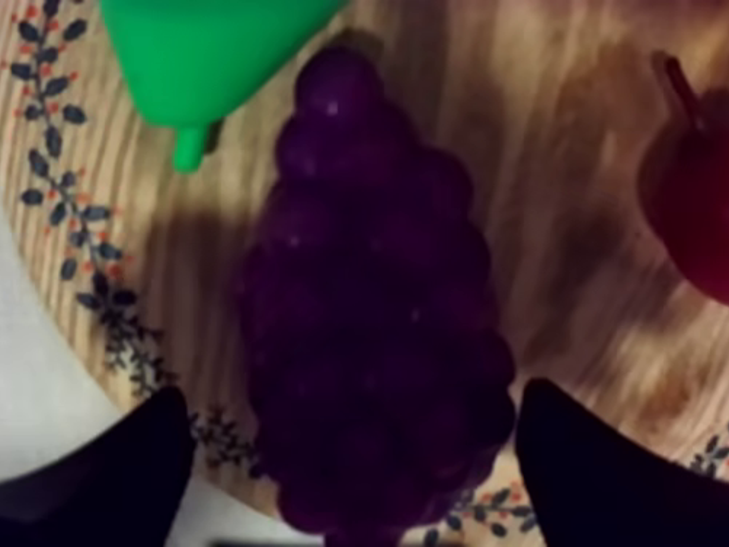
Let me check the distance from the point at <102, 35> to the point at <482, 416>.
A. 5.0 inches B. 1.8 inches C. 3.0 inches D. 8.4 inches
A. 5.0 inches

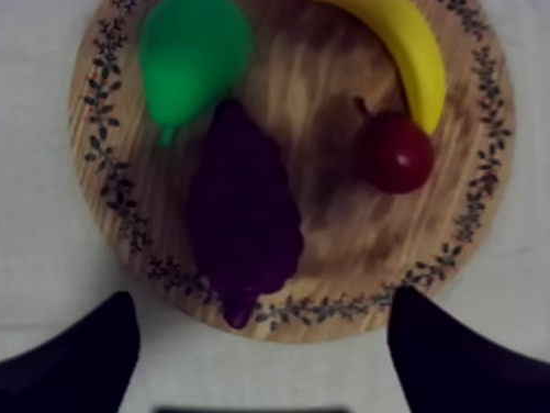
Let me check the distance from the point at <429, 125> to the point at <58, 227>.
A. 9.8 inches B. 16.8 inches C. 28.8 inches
A. 9.8 inches

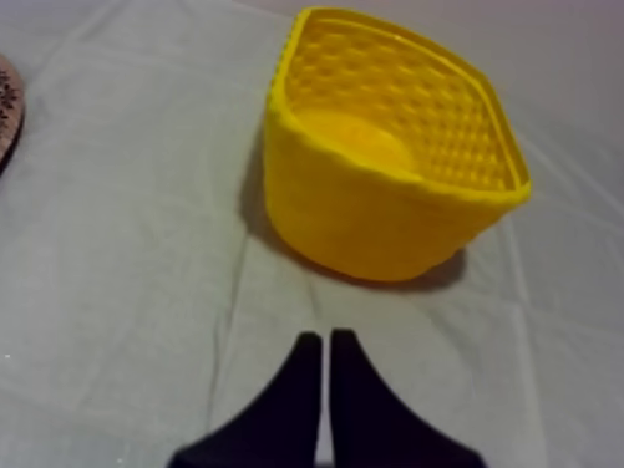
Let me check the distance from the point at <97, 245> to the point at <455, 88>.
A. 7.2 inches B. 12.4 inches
B. 12.4 inches

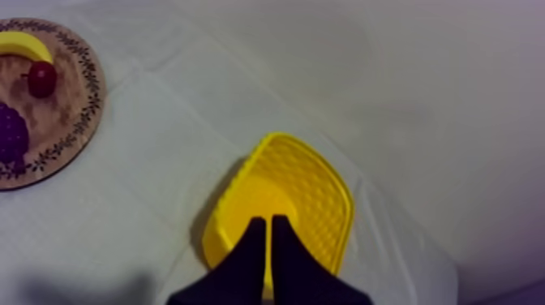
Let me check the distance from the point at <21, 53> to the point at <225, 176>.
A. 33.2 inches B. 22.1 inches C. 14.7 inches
C. 14.7 inches

